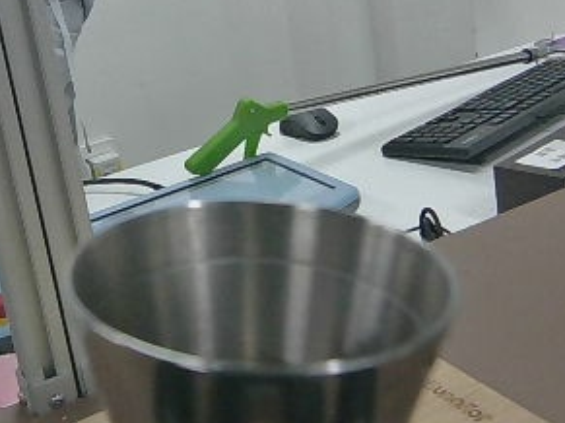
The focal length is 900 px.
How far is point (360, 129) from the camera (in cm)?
137.3
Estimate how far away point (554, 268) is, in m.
0.659
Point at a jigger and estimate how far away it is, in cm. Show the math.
Pixel: (241, 398)
Edges: (94, 375), (424, 375)
Size in the image = 424 - 94 = 330 px
Physical size ≈ 5.9 cm
Depth = focal length · physical size / size in the image = 900 · 5.9 / 330 = 16.1 cm
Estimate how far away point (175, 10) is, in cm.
275.9
